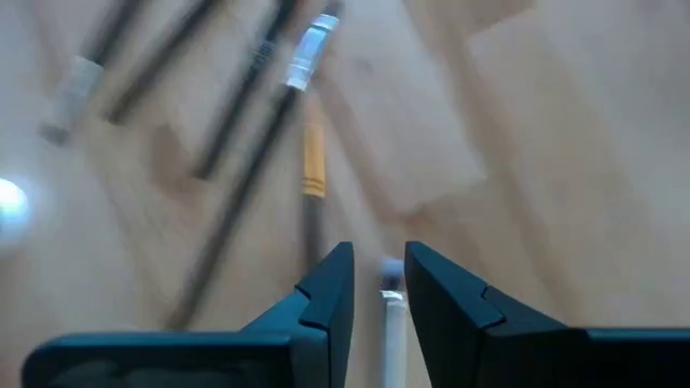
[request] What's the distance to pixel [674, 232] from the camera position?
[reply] Its depth is about 4.7 in.
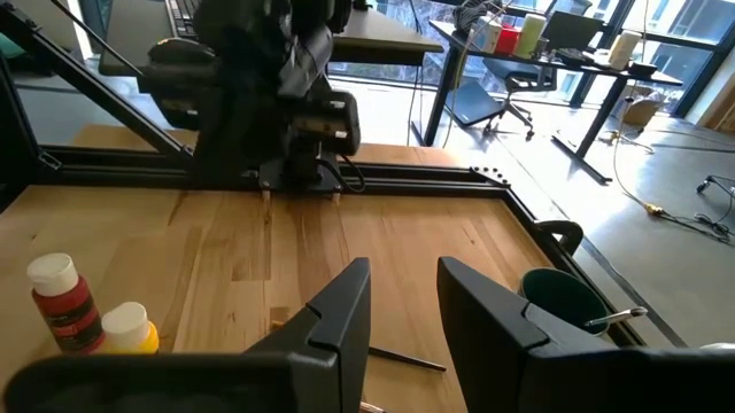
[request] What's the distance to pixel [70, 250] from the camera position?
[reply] Its depth is about 16.4 in.
